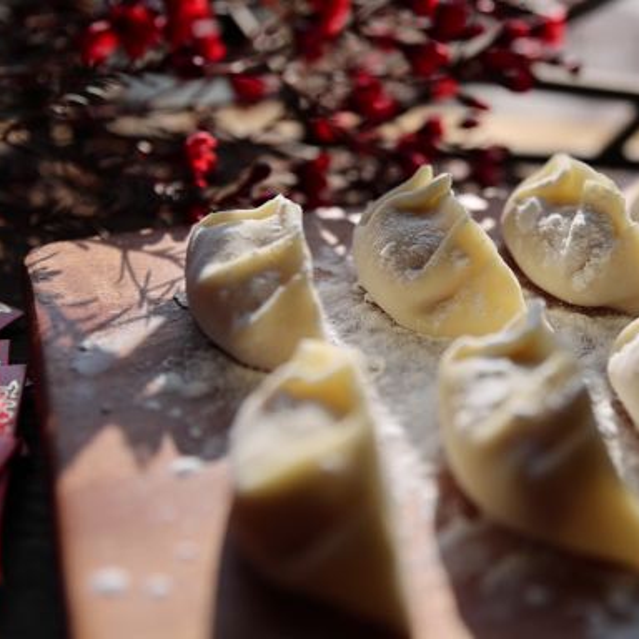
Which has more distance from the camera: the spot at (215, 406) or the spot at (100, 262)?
the spot at (100, 262)
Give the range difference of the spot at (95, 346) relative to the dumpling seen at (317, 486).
About 96 mm further away.
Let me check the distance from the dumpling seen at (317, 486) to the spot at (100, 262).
Estimated: 181 mm.
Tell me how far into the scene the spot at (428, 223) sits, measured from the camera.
About 492 mm from the camera.
